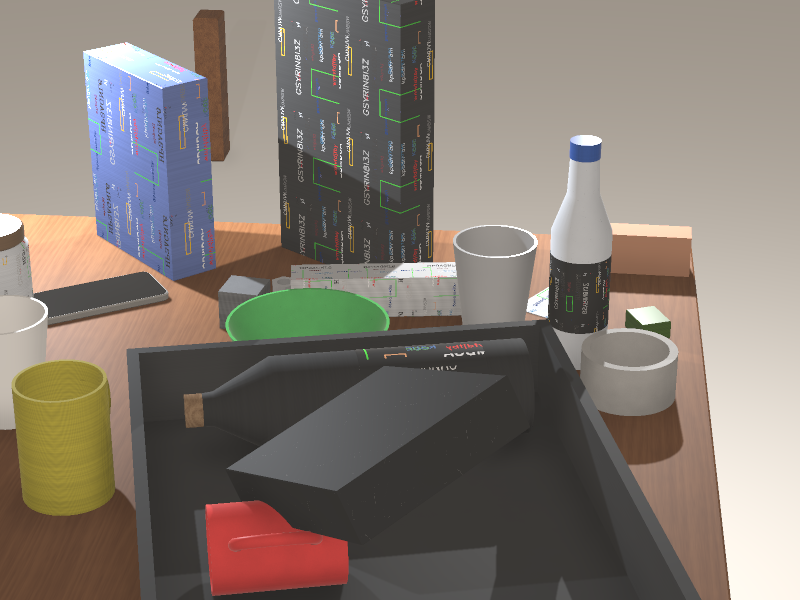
> What distance separates the spot at (207, 222) from the camera?
1. 2.02 meters 2. 4.02 meters
1. 2.02 meters
> depth from camera for the block at (651, 249)
1. 1.43 meters 2. 1.01 meters 3. 2.86 meters 4. 2.02 meters
4. 2.02 meters
> what depth is the mug at (64, 436) at
1. 0.95 meters 2. 1.54 meters
2. 1.54 meters
> From this vantage point, how far off is the spot at (711, 545)?
1. 1.53 meters 2. 3.08 meters
1. 1.53 meters
> Say the depth of the spot at (110, 178).
1. 1.26 meters 2. 2.07 meters 3. 0.77 meters
2. 2.07 meters
